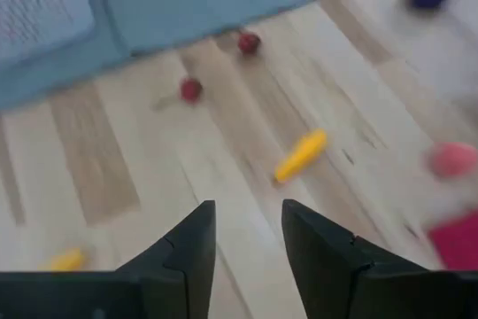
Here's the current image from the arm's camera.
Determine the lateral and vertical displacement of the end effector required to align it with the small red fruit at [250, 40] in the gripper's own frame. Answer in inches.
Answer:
Go 0.7 inches to the right and 2.7 inches up.
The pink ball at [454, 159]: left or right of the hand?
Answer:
Should be right.
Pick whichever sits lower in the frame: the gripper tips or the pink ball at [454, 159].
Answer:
In the frame, the gripper tips appear lower than the pink ball at [454, 159].
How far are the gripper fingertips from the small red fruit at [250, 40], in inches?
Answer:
Close to 9.0 inches.
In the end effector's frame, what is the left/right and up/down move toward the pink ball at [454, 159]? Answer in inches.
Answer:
Aligning the claw with the pink ball at [454, 159] in the gripper's frame takes 7.2 inches to the right and 1.0 inches down.
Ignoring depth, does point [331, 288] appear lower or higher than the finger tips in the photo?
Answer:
In the photo, point [331, 288] appears lower than the finger tips.
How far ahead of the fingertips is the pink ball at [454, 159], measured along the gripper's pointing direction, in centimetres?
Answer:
About 12.5 centimetres along the axis.
